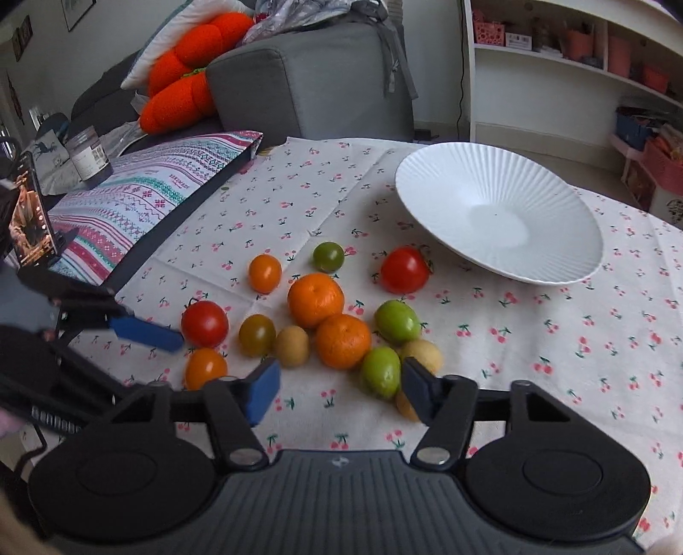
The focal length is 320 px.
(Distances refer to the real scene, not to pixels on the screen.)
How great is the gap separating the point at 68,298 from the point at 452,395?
0.215 meters

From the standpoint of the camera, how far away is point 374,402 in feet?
0.636

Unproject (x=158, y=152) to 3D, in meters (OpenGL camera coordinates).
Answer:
(-0.331, 0.253, -0.475)

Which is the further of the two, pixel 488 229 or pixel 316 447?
pixel 488 229

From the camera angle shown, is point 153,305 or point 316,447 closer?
point 316,447

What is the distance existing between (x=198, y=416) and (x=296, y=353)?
0.128 m

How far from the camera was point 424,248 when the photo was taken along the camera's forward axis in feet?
0.916

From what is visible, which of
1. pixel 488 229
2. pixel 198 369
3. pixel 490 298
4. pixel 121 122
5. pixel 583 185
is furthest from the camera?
pixel 121 122

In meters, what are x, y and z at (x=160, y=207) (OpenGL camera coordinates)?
(-0.237, 0.110, -0.365)

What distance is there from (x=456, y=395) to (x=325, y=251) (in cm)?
20.2

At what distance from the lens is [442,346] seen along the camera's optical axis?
0.210 meters

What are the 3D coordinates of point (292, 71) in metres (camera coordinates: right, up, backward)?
(-0.073, 0.343, -0.409)

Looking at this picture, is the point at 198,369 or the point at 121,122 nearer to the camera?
the point at 198,369

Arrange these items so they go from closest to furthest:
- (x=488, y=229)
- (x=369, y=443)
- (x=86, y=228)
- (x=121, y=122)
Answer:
(x=369, y=443) → (x=488, y=229) → (x=86, y=228) → (x=121, y=122)

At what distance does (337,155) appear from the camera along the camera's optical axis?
43.7 cm

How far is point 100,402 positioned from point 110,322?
0.267 ft

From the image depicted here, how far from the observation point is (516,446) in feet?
0.177

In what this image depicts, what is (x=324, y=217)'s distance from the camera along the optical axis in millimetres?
339

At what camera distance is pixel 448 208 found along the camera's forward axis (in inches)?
11.19

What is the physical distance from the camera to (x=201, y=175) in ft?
1.370

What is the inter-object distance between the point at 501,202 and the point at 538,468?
30.7 cm

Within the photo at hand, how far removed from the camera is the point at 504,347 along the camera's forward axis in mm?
203

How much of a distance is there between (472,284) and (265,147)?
17.68 inches
